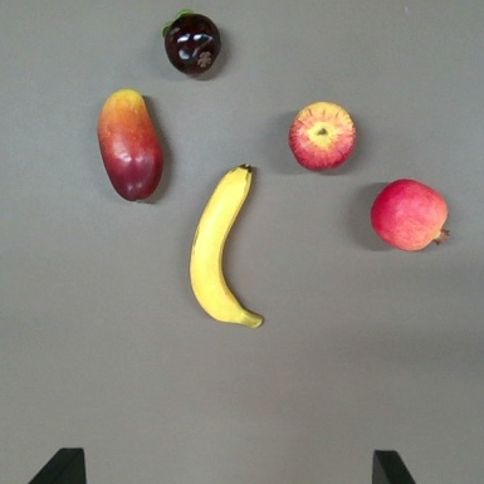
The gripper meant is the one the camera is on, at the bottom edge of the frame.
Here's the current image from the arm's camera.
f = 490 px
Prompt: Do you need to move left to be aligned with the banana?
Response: Yep

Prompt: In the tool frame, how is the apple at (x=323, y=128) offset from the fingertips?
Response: 0.076 m to the right; 0.200 m up; 0.359 m forward

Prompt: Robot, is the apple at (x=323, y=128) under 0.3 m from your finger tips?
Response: Nope

